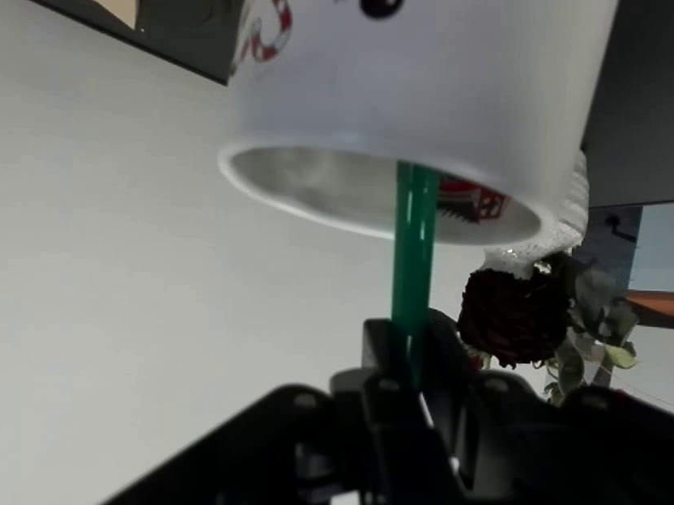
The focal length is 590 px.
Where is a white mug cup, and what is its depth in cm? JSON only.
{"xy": [439, 83], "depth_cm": 12.0}
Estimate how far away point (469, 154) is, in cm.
12.2
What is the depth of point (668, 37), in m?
0.230
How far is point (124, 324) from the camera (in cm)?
47.3
